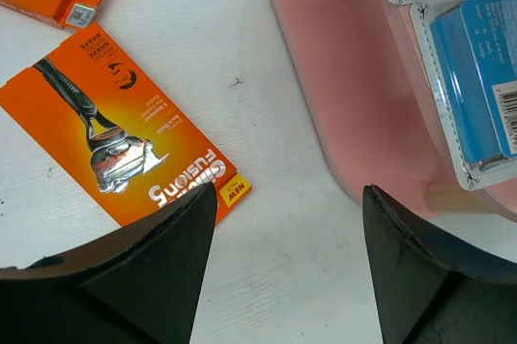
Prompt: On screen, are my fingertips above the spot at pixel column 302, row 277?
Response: Yes.

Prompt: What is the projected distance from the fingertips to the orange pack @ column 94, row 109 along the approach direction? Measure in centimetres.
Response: 14 centimetres or so.

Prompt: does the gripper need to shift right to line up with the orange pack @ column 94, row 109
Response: no

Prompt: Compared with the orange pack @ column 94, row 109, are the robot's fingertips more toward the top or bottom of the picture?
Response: The robot's fingertips are nearer the bottom of the picture than the orange pack @ column 94, row 109.

